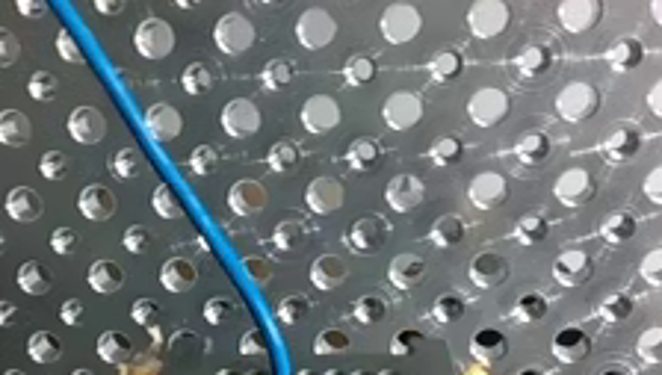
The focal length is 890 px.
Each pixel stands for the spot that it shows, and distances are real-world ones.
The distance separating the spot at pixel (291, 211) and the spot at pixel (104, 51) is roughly 6.1 centimeters.
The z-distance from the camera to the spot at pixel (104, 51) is 22.3 centimeters.
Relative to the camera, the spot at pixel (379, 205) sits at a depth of 22.3 centimeters.
